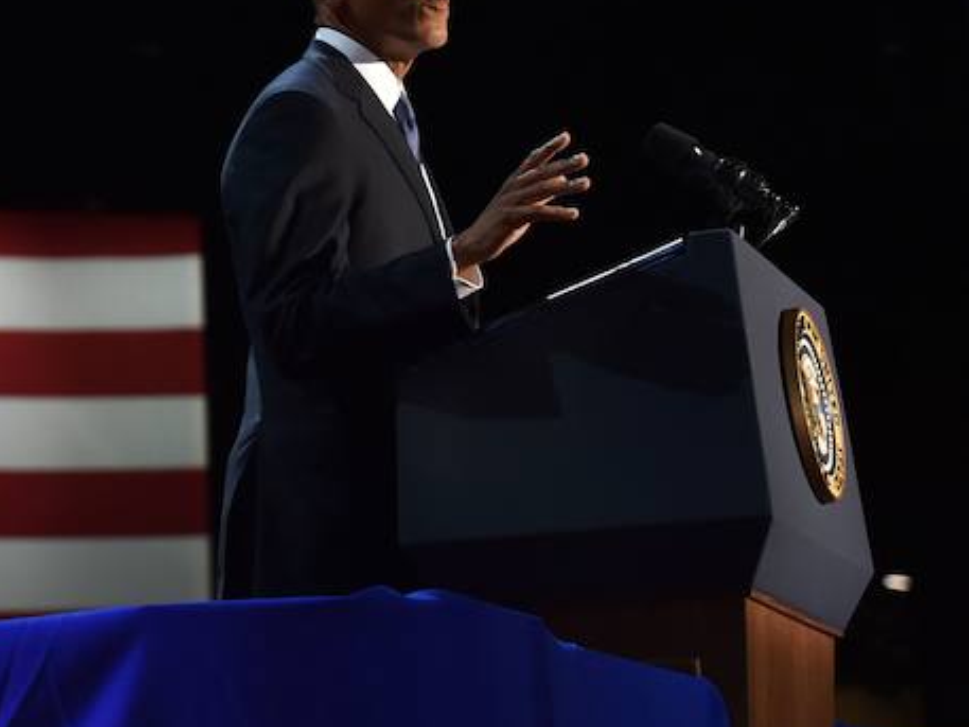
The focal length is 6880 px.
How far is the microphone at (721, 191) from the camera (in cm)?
881.4
